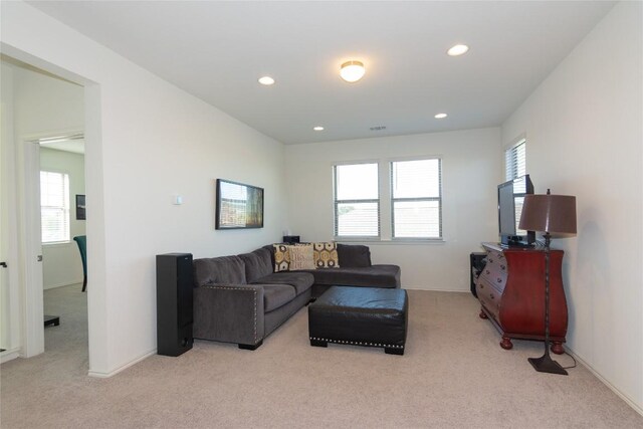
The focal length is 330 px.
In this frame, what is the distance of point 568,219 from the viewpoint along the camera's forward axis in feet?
8.38

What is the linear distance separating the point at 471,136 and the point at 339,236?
2834mm

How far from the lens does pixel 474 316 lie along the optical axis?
408 centimetres

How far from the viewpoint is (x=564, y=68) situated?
299 centimetres

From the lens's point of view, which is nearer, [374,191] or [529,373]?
[529,373]

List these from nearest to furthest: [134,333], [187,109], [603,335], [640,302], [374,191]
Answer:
[640,302] < [603,335] < [134,333] < [187,109] < [374,191]

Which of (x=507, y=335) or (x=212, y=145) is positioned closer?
(x=507, y=335)

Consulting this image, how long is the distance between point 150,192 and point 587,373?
4039 millimetres

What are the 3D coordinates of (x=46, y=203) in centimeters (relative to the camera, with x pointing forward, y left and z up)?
(632, 527, 21)

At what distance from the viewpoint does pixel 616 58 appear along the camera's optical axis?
2250 mm

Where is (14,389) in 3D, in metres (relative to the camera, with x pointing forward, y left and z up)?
(2.46, 2.29, -1.31)

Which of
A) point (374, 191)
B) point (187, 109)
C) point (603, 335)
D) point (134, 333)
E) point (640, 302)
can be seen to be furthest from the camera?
point (374, 191)

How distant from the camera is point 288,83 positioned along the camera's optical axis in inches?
136

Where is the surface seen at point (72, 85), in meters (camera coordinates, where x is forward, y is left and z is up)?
(3.10, 2.34, 1.21)

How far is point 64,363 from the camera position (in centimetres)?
291

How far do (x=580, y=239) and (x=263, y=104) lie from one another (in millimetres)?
3561

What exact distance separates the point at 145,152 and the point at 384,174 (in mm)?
3915

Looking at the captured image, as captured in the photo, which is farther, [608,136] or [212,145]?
[212,145]

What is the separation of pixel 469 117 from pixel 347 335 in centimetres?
354

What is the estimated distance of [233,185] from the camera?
4555mm

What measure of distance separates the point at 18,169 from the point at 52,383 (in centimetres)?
196

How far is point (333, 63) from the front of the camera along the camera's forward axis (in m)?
3.02

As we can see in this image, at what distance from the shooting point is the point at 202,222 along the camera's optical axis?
3.95 m
